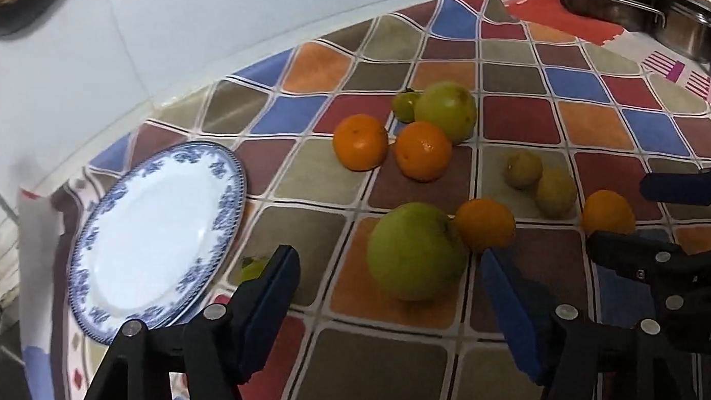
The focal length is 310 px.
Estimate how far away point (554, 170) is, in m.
0.18
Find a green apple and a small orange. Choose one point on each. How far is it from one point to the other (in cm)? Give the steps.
Green apple: at (417, 253), depth ≈ 13.3 cm
Small orange: at (423, 149), depth ≈ 19.9 cm
Gap in the image plane ≈ 5.0 cm
Depth gap = 19.9 − 13.3 = 6.6 cm
Straight-line distance = √(gap in the image plane² + depth gap²) = √(5.0² + 6.6²) = 8.3 cm
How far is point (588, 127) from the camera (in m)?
0.24
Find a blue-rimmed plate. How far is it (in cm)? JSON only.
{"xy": [156, 237], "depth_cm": 20.4}
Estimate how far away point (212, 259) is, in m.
0.17
